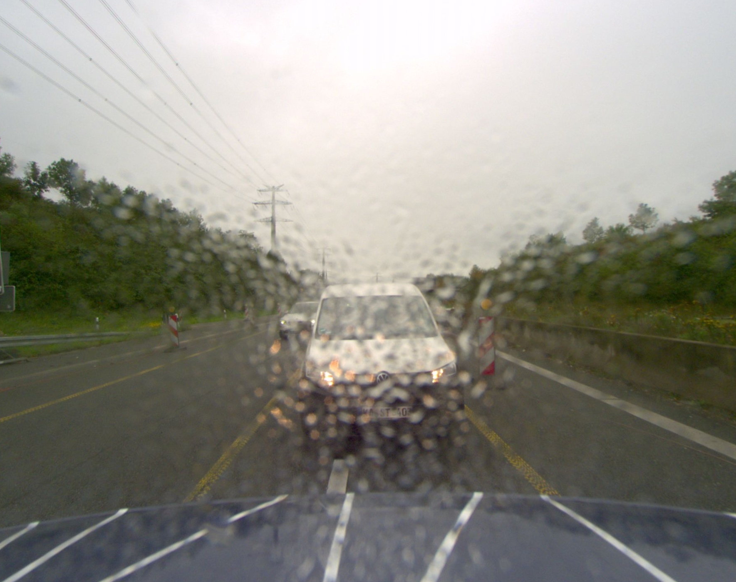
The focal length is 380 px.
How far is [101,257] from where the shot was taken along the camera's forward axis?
31.4 m

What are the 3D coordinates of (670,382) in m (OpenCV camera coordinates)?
(4.43, 1.36, 5.77)

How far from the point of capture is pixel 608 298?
53414 mm

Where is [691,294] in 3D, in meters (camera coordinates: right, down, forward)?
(36.29, 0.49, 44.66)

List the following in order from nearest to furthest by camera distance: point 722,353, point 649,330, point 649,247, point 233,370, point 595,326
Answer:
point 722,353 < point 649,330 < point 595,326 < point 233,370 < point 649,247

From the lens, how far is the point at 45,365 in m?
10.4

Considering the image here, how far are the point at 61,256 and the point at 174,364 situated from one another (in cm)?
2636

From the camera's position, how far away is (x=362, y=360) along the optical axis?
4.09 meters

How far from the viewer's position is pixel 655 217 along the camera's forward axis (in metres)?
69.9

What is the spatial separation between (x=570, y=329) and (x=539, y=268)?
75.1 m

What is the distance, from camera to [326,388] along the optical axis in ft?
12.0

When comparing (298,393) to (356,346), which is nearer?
(298,393)

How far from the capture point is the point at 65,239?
3112cm

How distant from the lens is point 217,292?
1682 inches

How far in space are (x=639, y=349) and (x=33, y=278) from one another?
32.8 m

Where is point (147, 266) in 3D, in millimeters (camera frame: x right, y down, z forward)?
(-21794, -2379, 36152)

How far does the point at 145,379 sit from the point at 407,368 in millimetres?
7196

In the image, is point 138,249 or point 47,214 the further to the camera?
point 138,249

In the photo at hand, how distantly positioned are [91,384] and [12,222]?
25.9m

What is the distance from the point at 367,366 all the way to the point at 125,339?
16267 millimetres

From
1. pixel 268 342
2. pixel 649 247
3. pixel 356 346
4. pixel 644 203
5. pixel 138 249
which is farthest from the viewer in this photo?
pixel 644 203

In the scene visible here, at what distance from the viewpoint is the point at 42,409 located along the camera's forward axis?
593 cm
